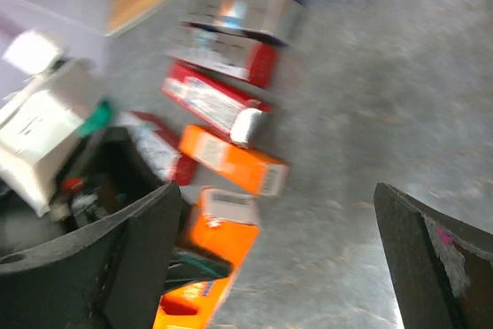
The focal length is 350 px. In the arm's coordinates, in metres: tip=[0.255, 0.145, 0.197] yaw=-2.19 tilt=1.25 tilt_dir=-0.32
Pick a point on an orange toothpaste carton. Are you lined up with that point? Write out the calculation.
Orange toothpaste carton: pixel (260, 174)
Spot straight below the gripper: (425, 212)
Error right in the picture ≈ -0.151 m
Error up in the picture ≈ 0.047 m
Picture right, in the arm's axes = (cos(yaw), sin(yaw)) = (cos(-2.19), sin(-2.19)) = (-0.580, -0.814)
Picture up, in the arm's axes = (-sin(yaw), cos(yaw)) = (0.814, -0.580)
Move = error right × picture right + error up × picture up = -0.151 × (-0.580, -0.814) + 0.047 × (0.814, -0.580) = (0.126, 0.096) m
Goal = tip + move = (0.255, 0.145) + (0.126, 0.096) = (0.381, 0.241) m
Distance to move = √(0.126² + 0.096²) = 0.158 m
Lined up (within 0.02 m)? 0.158 ≥ 0.02, so no
